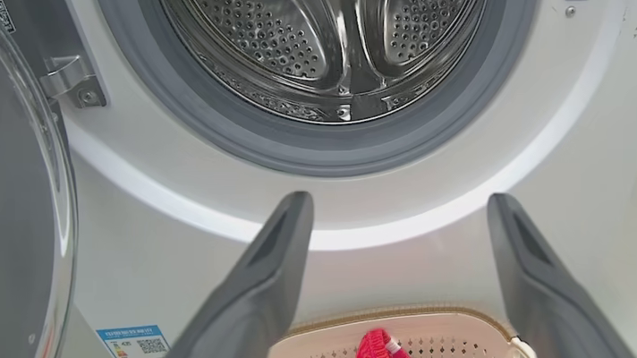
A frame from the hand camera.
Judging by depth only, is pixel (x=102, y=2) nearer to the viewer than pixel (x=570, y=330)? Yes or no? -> No.
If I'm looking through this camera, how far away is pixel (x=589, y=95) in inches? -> 13.4
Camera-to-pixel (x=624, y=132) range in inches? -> 14.1
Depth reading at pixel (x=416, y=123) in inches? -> 15.6
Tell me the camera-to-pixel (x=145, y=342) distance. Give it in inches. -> 21.5
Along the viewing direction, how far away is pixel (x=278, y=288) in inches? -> 3.4
